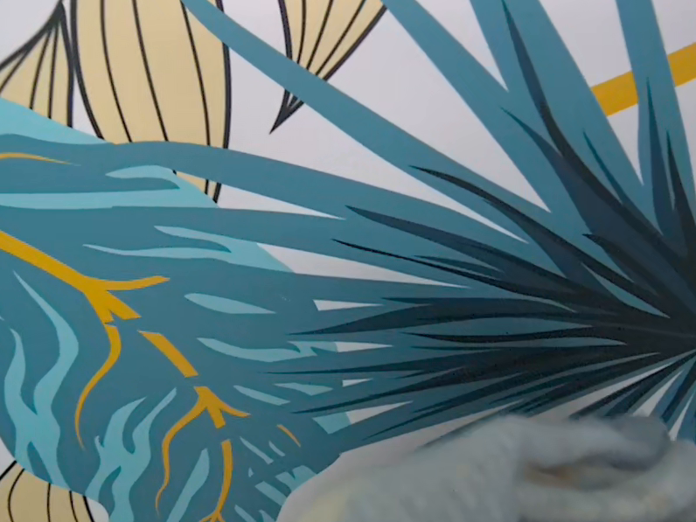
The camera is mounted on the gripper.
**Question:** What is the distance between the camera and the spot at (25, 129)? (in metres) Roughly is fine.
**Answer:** 0.25 metres

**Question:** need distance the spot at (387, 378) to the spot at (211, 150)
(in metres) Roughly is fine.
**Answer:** 0.17 metres

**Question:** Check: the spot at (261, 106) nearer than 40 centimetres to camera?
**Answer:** yes

